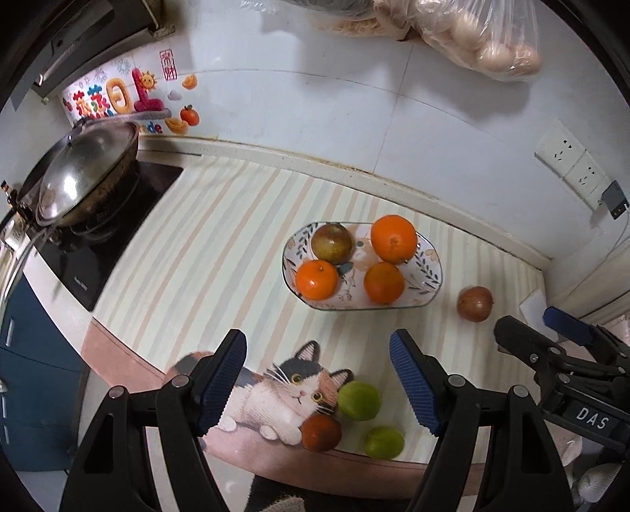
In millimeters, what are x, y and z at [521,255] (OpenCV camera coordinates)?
(522, -28, 451)

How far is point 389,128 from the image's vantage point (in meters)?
0.357

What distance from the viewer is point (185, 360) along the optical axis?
1.042ft

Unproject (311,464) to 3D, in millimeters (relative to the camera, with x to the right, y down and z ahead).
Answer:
(-7, 285, 263)

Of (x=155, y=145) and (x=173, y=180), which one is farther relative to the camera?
(x=155, y=145)

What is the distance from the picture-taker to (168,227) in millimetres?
422

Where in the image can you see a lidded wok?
(79, 177)

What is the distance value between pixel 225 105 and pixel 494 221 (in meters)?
0.638

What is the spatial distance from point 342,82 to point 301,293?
34.5cm

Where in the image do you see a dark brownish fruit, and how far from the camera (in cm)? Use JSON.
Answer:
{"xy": [332, 243], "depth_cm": 35.6}

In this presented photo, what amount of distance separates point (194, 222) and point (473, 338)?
0.579 m

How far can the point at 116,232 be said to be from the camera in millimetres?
402

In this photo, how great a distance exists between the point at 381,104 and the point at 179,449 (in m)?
0.443

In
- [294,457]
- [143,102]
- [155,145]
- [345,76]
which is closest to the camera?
[294,457]

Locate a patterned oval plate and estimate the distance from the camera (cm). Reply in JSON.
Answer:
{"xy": [431, 275], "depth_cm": 39.5}

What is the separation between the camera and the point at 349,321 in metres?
0.369

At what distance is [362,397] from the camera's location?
0.274m

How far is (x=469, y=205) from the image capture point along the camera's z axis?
42.8 cm

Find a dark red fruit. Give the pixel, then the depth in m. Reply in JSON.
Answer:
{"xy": [321, 431], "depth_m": 0.250}

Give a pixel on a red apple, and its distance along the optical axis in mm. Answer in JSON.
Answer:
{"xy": [475, 304], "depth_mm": 341}

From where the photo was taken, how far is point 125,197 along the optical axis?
1.267 feet
